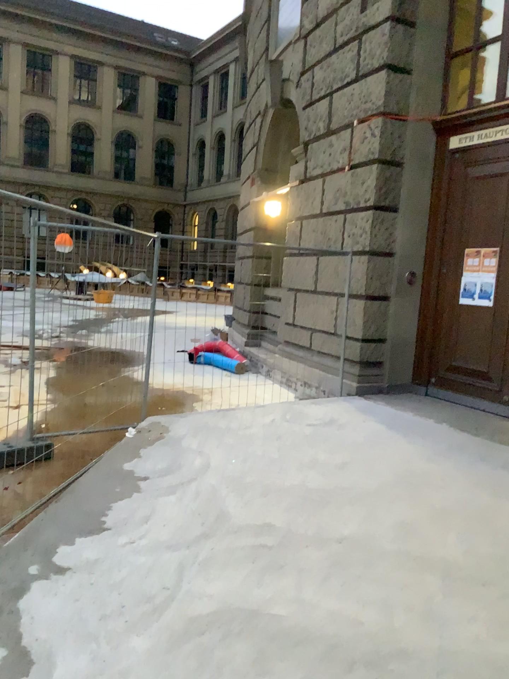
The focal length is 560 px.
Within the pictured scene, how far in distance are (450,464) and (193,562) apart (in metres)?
2.33

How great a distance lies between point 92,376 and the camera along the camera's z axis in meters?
4.11

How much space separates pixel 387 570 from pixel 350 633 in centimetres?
55

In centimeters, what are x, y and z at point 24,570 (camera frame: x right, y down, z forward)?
(-107, 111, 263)

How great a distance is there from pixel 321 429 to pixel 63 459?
2.18 meters

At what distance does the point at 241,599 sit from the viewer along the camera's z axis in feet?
8.16

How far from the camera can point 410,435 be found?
4.88 meters

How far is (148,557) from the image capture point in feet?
9.18

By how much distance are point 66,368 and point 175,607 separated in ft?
6.16

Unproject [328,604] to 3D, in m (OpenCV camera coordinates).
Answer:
(0.33, 1.20, 2.48)

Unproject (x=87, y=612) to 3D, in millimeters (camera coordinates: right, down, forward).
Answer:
(-692, 1169, 2348)

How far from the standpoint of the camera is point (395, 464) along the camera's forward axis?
422 centimetres

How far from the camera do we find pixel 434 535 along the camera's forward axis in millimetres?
3168

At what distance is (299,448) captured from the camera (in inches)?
177

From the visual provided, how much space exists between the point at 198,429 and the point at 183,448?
0.48 meters

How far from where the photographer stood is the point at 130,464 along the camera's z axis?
3988 mm

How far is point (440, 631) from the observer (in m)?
2.36
